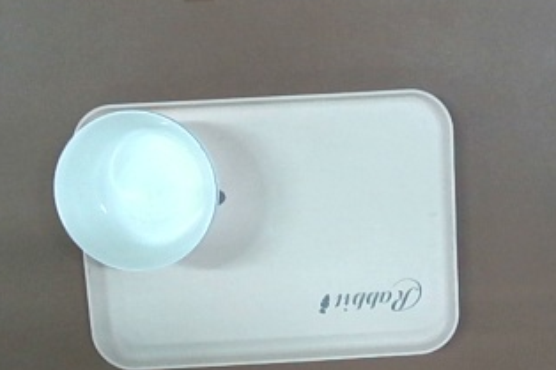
<question>Not the length, the width: how wide is the white bowl?
a. 4.7 inches
b. 6.7 inches</question>
<answer>a</answer>
<question>Depth reading at the white bowl?
a. 21.4 inches
b. 31.0 inches</question>
<answer>a</answer>
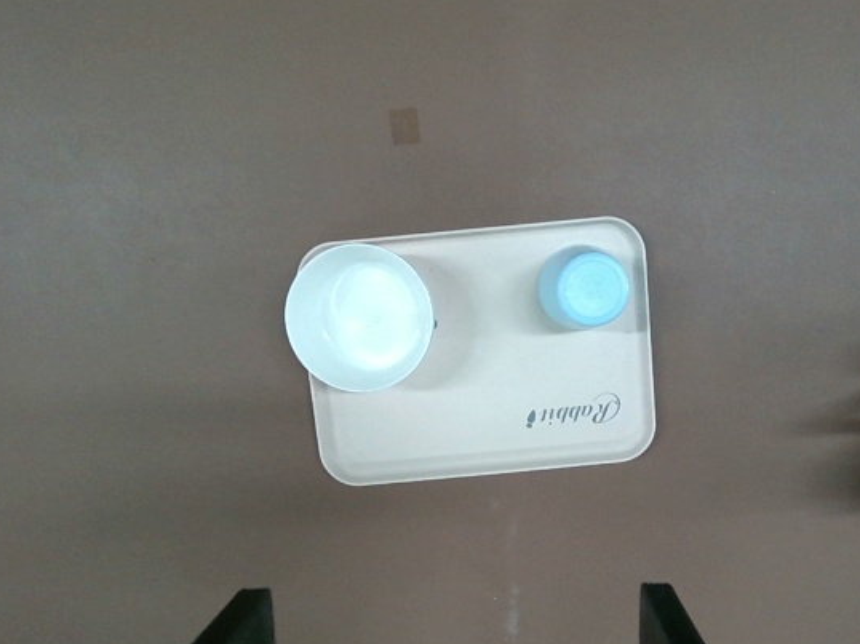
<question>Depth reading at the light blue cup?
a. 18.2 inches
b. 11.1 inches</question>
<answer>a</answer>
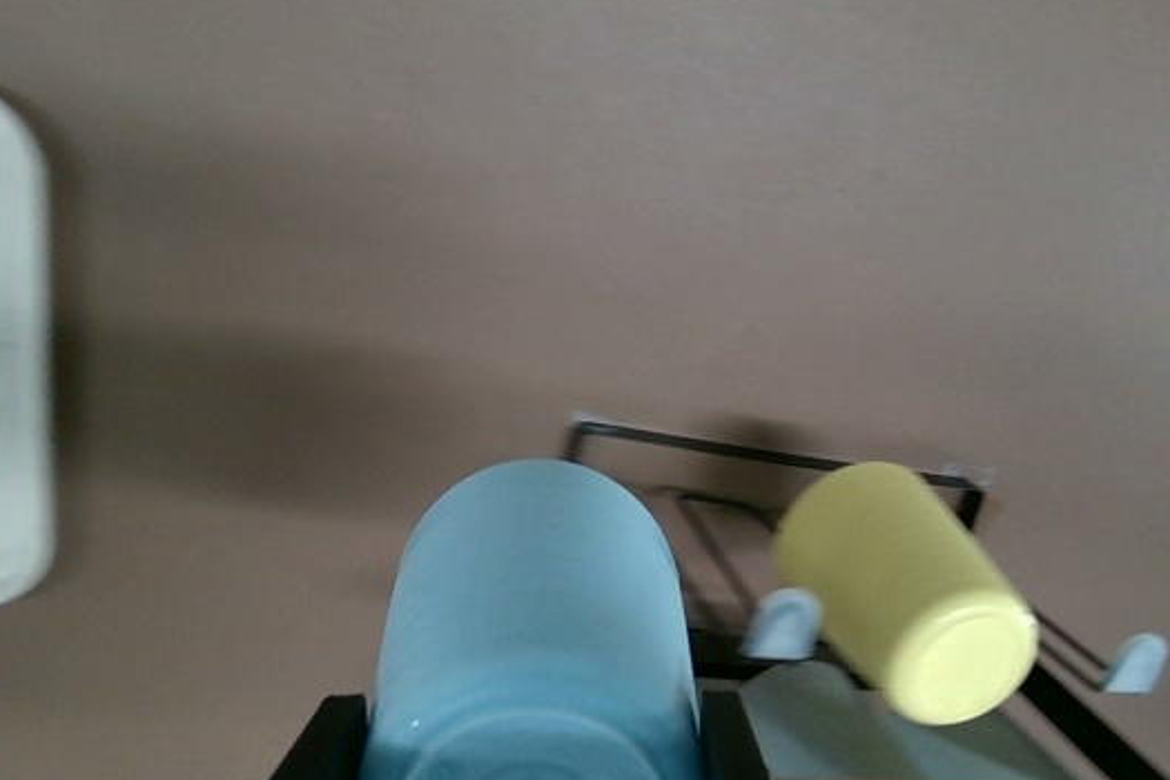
<question>Depth reading at the yellow cup?
a. 11.6 inches
b. 23.0 inches
c. 45.7 inches</question>
<answer>a</answer>
